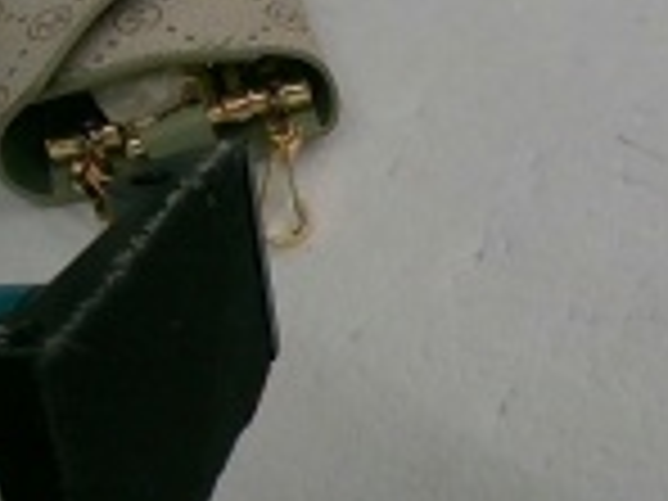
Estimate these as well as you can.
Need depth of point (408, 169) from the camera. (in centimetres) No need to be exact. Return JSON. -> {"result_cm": 20}
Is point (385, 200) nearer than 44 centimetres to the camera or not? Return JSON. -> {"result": true}
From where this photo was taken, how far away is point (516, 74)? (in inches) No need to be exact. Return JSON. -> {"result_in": 8}
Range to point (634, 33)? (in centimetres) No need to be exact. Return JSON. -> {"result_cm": 22}
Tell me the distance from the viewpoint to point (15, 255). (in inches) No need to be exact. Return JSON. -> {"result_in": 7}
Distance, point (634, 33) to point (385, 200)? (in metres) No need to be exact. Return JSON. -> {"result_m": 0.08}
